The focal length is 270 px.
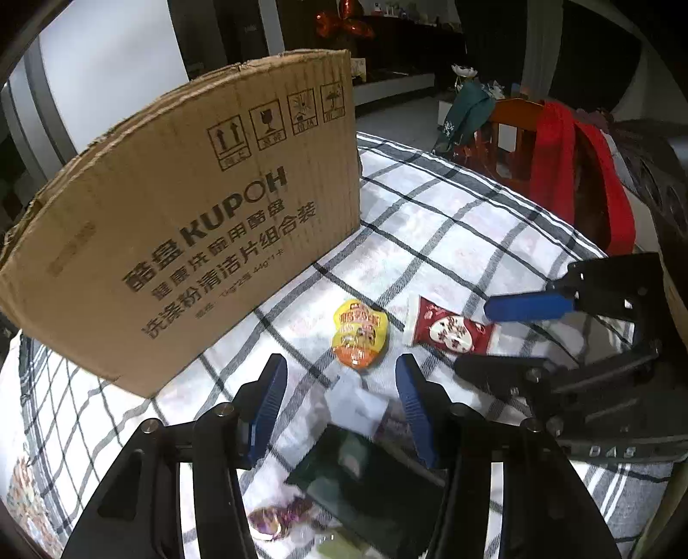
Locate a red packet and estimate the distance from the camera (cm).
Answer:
(447, 331), 14.8 cm

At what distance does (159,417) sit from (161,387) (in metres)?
0.024

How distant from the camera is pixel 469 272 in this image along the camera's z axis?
19.1 centimetres

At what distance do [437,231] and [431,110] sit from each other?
2947 millimetres

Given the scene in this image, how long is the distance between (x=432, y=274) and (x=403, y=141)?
6.610ft

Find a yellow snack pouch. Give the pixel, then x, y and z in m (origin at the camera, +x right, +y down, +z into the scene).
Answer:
[359,336], at (0.011, 0.026, 0.155)

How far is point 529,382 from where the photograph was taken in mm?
83

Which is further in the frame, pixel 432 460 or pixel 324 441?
pixel 324 441

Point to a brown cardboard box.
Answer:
(185, 215)

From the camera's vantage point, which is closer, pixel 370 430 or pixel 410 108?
pixel 370 430

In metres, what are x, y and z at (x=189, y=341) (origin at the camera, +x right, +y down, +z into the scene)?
(-0.102, 0.033, 0.155)

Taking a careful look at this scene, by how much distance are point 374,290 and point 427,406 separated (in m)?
0.117

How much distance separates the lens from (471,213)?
0.747 feet

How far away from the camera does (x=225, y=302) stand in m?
0.162

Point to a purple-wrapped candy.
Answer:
(275, 518)

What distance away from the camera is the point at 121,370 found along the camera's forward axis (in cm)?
11.8

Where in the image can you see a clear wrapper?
[357,404]

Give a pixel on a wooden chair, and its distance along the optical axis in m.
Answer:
(516, 129), 0.359 m

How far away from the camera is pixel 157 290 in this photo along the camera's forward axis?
0.116 metres

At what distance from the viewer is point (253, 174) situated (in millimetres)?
119

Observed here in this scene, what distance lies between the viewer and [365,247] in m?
0.215

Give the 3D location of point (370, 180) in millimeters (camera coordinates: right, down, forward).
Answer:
(32, -122, 270)

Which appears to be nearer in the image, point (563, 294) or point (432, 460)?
point (432, 460)
